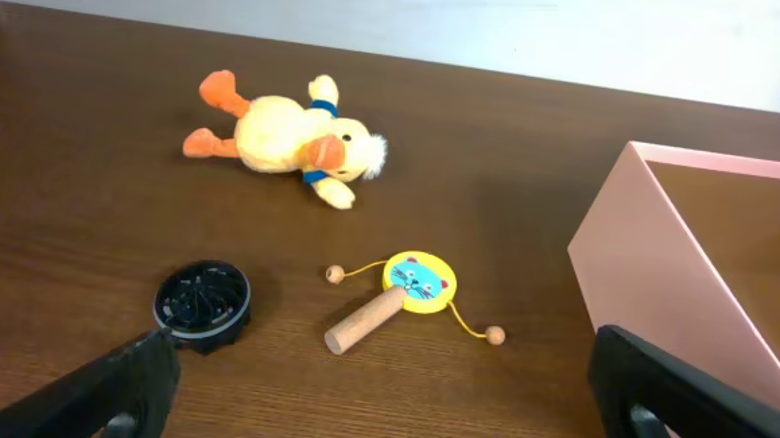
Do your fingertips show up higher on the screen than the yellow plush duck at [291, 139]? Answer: no
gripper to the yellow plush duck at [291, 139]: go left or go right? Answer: left
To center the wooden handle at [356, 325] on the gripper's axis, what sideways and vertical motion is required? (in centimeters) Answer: 1.7 cm left, 10.5 cm down
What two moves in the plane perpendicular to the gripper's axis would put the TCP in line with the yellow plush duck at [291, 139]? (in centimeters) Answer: 7.3 cm left, 3.7 cm down
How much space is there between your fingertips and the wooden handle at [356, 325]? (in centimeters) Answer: 16.1 cm
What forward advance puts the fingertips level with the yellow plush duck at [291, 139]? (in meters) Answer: 0.251 m
